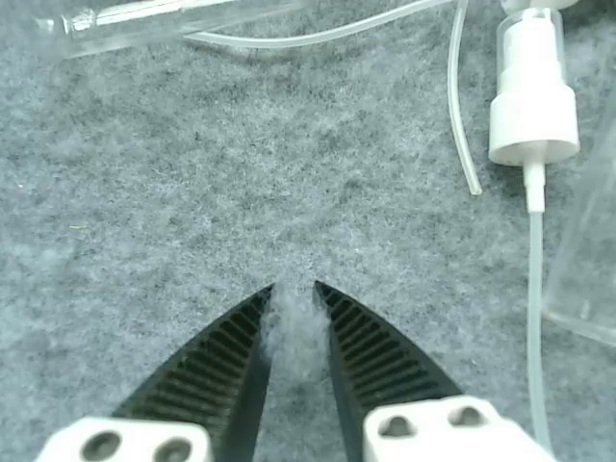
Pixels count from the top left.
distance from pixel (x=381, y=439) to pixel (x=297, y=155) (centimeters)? 9.3 centimeters
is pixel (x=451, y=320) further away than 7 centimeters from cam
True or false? true
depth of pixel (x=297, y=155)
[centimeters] 13.9 centimeters
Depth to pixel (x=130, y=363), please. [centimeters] 13.7 centimeters
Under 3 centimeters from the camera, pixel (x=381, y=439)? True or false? false
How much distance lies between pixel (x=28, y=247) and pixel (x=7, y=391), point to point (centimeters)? 4.6 centimeters
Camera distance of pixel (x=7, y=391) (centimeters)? 13.9 centimeters
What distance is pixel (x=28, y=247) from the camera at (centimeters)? 14.3 centimeters
